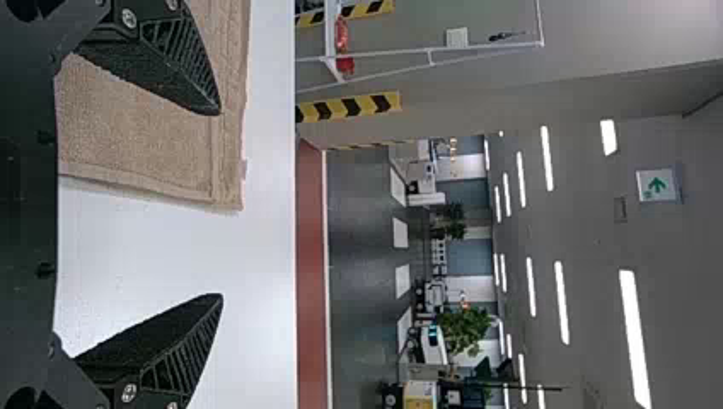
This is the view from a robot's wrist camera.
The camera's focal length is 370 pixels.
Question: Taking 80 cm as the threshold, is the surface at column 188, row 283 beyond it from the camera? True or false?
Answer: False

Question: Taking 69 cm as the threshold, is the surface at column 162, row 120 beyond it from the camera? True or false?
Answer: False

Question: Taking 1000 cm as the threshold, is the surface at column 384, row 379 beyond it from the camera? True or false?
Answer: False

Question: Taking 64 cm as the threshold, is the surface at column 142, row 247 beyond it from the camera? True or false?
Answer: False

